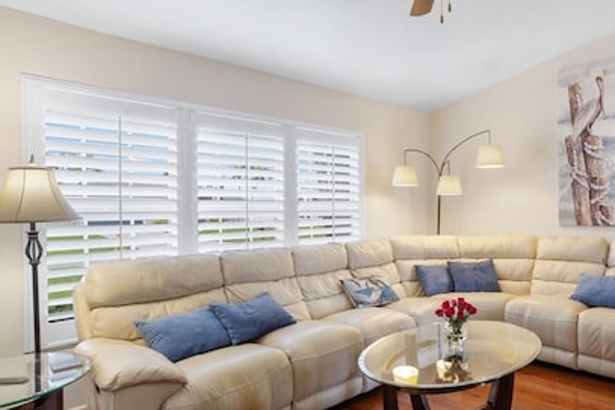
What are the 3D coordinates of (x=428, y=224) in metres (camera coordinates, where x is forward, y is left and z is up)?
(5.44, -1.60, -0.26)

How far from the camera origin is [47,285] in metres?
2.85

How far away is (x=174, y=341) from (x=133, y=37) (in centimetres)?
212

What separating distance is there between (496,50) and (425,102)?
49.0 inches

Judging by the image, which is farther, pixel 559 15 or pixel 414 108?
pixel 414 108

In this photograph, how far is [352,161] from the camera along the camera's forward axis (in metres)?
4.65

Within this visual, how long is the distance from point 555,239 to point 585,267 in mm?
389

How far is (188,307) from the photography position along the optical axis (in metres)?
2.93

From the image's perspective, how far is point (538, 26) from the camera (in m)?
3.53

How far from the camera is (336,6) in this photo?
120 inches

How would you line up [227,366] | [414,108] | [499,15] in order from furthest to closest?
[414,108] > [499,15] > [227,366]

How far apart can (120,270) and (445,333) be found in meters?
2.10

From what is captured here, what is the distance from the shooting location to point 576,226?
4.05m

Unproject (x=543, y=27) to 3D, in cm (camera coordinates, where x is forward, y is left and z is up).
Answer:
(356, -207, 155)

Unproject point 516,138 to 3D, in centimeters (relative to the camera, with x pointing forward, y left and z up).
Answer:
(455, -233, 74)

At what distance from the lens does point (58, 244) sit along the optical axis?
2.89m

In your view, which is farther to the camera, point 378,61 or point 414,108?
point 414,108

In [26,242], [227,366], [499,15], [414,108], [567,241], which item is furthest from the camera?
[414,108]

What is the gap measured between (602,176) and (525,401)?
2.38 meters

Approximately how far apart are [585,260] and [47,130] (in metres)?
4.39

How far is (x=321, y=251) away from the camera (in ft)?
12.4

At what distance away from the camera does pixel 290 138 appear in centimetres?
411

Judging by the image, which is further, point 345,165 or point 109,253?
point 345,165
